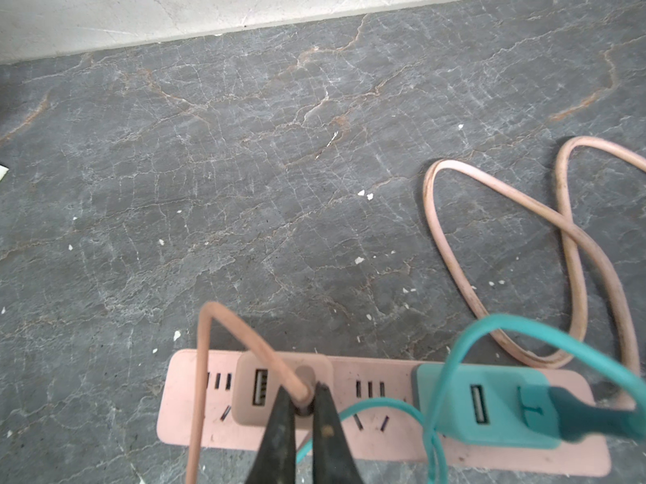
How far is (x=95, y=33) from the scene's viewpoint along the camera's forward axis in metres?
0.282

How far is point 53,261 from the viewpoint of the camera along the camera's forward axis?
0.646ft

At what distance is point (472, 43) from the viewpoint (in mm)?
290

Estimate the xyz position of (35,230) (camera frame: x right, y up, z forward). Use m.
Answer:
(-0.231, 0.008, 0.205)

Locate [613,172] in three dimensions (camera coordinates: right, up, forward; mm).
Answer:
(236, 53, 236)

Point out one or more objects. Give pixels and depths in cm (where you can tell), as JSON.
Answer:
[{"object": "pink adapter", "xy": [245, 410]}, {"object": "teal adapter", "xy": [492, 406], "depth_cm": 10.6}, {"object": "pink power strip", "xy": [396, 444], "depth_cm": 13.9}]

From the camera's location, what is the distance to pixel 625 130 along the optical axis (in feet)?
0.825

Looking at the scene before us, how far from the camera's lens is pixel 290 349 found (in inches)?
7.09

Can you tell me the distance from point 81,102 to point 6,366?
0.223 m

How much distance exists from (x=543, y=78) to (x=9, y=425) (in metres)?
0.494

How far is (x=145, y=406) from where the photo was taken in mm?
166

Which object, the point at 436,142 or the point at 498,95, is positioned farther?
the point at 498,95

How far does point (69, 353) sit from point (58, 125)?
0.201 m

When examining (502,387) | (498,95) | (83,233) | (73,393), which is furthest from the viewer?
(498,95)

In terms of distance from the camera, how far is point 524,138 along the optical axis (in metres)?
0.246

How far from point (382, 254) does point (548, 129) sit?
0.189 metres

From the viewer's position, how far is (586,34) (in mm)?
296

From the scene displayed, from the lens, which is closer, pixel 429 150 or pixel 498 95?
pixel 429 150
